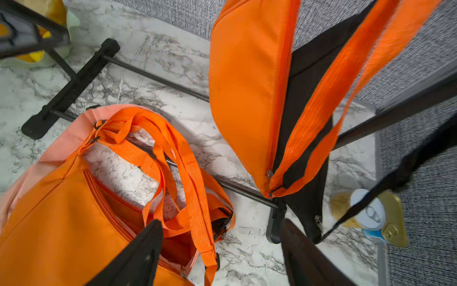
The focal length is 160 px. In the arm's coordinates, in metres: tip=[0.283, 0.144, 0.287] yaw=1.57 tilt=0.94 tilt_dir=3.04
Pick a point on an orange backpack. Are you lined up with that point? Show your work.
Orange backpack: pixel (70, 225)
Where the gripper would land if lowered straight down: (208, 228)
Gap right in the image ≈ -0.218 m
Gap up in the image ≈ 0.002 m
Image right, in the arm's axes = (cos(yaw), sin(yaw)) = (cos(1.57), sin(1.57)) = (0.001, 1.000)
Image up, in the arm's axes = (-sin(yaw), cos(yaw)) = (-1.000, 0.001)
Move = gap right × image right + gap up × image up = -0.218 × (0.001, 1.000) + 0.002 × (-1.000, 0.001) = (-0.002, -0.218) m
Target = tip + move = (0.283, 0.144) + (-0.002, -0.218) = (0.281, -0.074) m
Length of the move = √((-0.002)² + (-0.218)²) = 0.218 m
Lined up (within 0.02 m)? 0.218 ≥ 0.02, so no
